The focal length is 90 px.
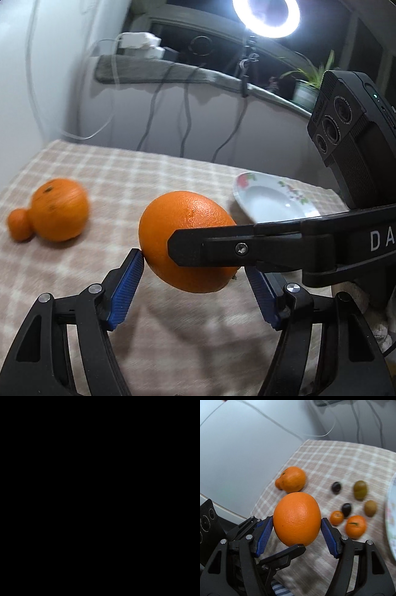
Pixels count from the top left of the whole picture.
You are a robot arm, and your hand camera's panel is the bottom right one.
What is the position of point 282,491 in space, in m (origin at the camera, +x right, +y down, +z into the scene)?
(-0.045, -0.019, 0.279)

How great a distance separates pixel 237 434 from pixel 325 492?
1.101ft

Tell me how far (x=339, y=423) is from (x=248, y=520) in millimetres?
537

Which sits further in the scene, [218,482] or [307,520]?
[218,482]

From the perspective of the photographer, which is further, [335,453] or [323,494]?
[335,453]

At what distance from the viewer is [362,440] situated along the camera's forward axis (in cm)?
31.2

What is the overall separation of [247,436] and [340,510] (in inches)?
14.14

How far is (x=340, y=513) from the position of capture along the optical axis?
140mm

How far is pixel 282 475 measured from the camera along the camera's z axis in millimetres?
231

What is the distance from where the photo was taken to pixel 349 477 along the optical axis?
181mm

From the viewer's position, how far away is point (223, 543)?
56 mm

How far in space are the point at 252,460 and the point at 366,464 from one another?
1.161 ft

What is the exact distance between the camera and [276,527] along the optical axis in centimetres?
10.5

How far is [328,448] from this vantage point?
26.3 cm

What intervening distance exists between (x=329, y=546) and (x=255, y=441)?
1.182 feet

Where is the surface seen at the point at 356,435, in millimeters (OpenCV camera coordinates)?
(296, -307, 312)

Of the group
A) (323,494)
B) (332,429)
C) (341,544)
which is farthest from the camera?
(332,429)

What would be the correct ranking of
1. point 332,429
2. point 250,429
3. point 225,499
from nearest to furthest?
point 250,429 < point 225,499 < point 332,429

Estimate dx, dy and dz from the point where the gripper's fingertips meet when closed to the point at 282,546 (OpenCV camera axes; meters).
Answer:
(-0.032, 0.077, 0.058)

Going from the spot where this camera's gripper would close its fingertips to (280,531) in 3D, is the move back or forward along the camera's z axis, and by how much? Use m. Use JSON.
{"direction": "back", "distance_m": 0.030}

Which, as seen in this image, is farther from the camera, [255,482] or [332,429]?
[332,429]

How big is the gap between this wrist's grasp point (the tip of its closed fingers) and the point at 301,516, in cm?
3.6

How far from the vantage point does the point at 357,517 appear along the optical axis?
116 millimetres

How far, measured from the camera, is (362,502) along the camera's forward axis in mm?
143

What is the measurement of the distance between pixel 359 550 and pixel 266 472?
1.203 ft

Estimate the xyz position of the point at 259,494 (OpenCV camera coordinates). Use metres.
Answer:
(-0.159, -0.013, 0.359)

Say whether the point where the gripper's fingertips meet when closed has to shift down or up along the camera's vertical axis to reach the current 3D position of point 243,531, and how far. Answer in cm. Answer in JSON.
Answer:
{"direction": "down", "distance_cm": 2.4}
